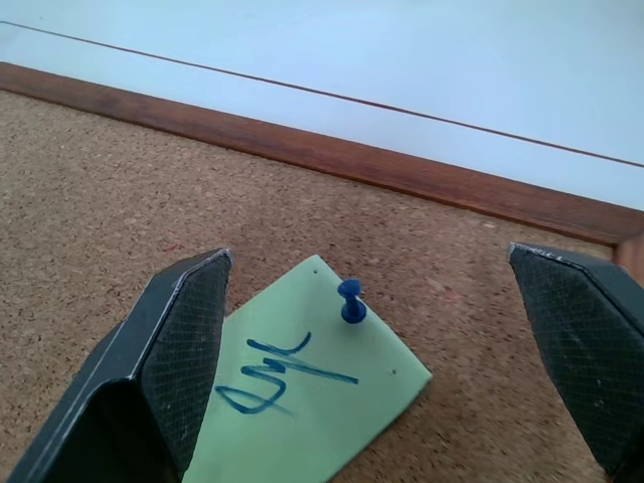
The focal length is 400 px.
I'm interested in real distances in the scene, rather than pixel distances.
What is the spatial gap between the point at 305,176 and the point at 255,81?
7.9 cm

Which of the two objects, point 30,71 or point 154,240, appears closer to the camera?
point 154,240

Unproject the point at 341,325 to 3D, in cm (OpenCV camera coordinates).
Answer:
(0.7, 2.6, 11.9)

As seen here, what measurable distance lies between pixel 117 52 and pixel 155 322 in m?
0.221

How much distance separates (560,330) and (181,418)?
74 millimetres

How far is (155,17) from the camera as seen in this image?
247 mm

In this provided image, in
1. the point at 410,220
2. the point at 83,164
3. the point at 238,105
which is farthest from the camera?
the point at 238,105

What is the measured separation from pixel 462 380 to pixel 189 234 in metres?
0.101

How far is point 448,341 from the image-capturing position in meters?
0.115

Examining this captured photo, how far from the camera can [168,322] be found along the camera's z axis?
6.6 centimetres

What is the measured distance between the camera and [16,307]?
12.9 cm

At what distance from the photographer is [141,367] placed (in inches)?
2.28

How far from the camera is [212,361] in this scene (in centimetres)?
8.5

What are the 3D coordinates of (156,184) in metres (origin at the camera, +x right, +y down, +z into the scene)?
(-0.065, -0.022, 0.157)

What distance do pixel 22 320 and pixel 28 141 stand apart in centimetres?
9.3

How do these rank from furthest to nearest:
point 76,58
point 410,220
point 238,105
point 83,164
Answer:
point 76,58
point 238,105
point 83,164
point 410,220

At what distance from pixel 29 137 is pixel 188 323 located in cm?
16.2

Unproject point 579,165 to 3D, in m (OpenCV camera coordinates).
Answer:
(0.107, -0.031, 0.161)

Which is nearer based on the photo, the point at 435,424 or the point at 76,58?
the point at 435,424

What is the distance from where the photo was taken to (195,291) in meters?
0.079

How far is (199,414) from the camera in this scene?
7.4 centimetres

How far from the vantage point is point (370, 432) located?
4.03 inches
